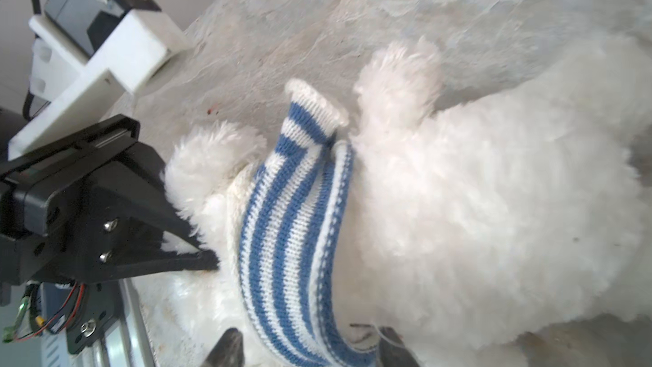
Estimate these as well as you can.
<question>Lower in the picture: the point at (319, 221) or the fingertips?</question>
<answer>The fingertips.</answer>
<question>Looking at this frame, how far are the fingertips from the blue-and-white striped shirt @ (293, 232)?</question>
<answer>1.8 in.</answer>
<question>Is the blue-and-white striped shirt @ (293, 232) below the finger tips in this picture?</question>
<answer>No.</answer>
